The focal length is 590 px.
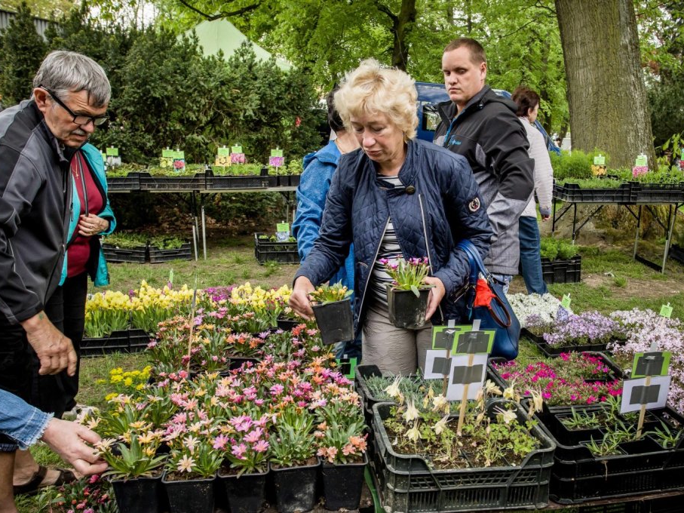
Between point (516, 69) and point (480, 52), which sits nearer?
point (480, 52)

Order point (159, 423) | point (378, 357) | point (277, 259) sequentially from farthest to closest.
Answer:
1. point (277, 259)
2. point (378, 357)
3. point (159, 423)

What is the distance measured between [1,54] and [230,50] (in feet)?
14.4

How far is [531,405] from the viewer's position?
2115mm

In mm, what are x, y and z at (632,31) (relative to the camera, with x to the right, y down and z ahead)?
(4036, -3129, 8164)

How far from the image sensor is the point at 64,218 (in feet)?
8.27

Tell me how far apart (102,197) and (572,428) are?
2.42 m

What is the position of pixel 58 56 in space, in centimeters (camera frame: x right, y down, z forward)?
(-114, -81, 239)

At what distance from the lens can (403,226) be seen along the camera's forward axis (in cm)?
239

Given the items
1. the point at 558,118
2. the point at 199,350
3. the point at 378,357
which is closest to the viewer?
the point at 378,357

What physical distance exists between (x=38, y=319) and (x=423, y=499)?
1.56 meters

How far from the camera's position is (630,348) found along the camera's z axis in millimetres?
3054

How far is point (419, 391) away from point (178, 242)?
6.46 metres

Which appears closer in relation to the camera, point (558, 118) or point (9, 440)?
point (9, 440)

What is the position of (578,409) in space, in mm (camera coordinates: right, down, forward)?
(987, 636, 2450)

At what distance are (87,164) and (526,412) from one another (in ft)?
7.58

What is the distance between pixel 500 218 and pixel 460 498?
1584 mm

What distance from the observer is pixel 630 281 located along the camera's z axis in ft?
22.8

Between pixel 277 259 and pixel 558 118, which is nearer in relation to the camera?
pixel 277 259

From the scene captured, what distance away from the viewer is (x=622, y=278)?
22.8ft

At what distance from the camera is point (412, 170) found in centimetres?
239

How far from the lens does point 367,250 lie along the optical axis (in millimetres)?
2440

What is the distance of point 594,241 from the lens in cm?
861
